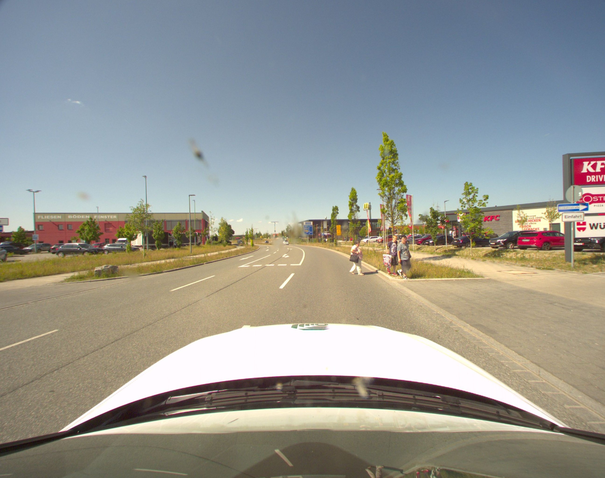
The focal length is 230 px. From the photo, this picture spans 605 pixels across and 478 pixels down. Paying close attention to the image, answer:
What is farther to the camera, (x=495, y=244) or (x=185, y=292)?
(x=495, y=244)

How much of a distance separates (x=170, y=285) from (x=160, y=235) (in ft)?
98.2

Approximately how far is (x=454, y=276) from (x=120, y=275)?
48.0 feet

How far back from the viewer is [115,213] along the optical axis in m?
73.6

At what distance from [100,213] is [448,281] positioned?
316ft

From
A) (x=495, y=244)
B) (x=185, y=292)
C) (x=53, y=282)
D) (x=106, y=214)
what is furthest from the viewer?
(x=106, y=214)

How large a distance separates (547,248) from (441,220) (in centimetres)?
829

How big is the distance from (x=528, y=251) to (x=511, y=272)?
14091mm

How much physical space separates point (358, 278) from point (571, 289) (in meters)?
5.49

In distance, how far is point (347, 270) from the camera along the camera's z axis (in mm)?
10603

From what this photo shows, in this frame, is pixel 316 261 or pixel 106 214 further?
pixel 106 214

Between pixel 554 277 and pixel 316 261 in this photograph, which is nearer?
pixel 554 277

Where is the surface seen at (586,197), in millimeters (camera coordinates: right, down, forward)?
(11338, -1615, 9183)

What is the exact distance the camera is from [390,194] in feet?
41.1

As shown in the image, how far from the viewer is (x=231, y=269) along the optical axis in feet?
40.2

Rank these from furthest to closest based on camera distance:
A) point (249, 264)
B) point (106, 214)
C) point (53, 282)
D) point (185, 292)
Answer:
point (106, 214), point (249, 264), point (53, 282), point (185, 292)

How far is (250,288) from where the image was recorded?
704cm

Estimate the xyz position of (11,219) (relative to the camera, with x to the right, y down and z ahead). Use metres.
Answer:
(-13.83, -0.84, 10.59)

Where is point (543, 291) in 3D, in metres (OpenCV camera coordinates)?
(5.77, 1.30, 5.53)

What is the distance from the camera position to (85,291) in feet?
26.9

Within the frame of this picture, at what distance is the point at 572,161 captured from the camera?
9164 mm

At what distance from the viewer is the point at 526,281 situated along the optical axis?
663 cm

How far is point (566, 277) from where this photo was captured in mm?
6865
